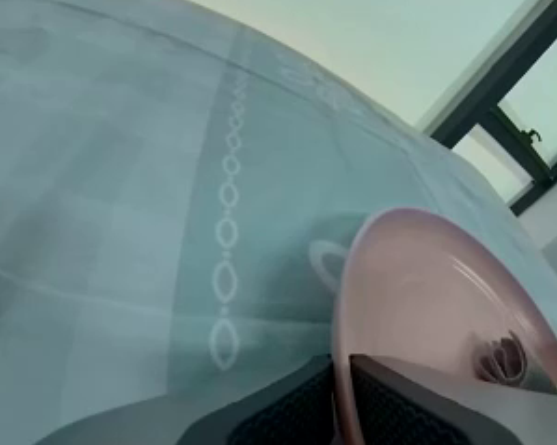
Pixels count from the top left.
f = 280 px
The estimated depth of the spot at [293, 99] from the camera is 30.2 centimeters.
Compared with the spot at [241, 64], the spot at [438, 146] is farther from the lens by 25.3 centimeters.
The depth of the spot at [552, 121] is 86.3 centimeters.
